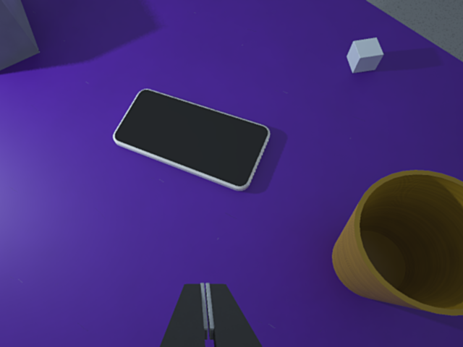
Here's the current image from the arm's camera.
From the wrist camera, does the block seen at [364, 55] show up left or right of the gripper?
right

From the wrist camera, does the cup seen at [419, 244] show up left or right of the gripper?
right

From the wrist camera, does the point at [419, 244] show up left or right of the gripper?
right

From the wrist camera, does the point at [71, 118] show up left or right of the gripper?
left

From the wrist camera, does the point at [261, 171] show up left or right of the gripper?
right

